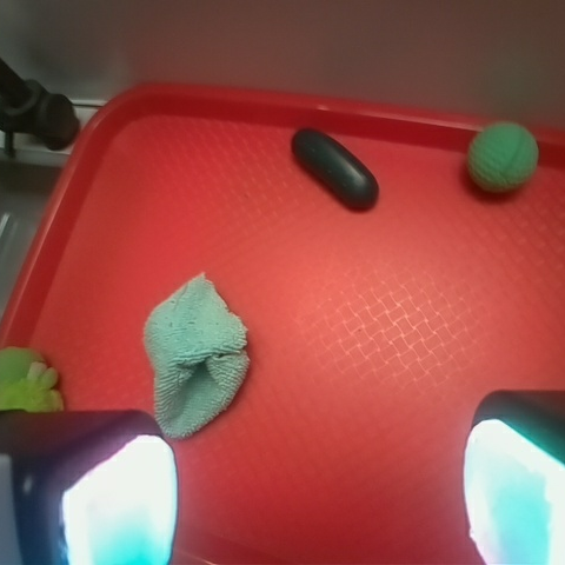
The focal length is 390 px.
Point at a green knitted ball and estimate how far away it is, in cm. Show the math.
Pixel: (503, 153)
Opposite edges: (467, 157), (537, 157)
Span in pixels = 537 - 467 = 70 px
Actual span ≈ 3.8 cm
Depth = focal length * actual span / span in pixels = 390 * 3.8 / 70 = 21.2 cm
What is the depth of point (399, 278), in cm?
23.9
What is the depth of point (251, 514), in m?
0.215
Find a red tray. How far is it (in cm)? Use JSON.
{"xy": [390, 314], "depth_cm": 23.4}
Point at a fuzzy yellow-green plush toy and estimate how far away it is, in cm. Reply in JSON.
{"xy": [21, 379], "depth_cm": 23.1}
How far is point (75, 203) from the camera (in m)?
0.286
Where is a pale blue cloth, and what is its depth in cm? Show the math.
Pixel: (194, 338)
Opposite edges: (152, 312), (226, 408)
Span in pixels = sqrt((226 - 152)^2 + (408 - 312)^2) = 121 px
Actual span ≈ 6.7 cm
Depth = focal length * actual span / span in pixels = 390 * 6.7 / 121 = 21.6 cm
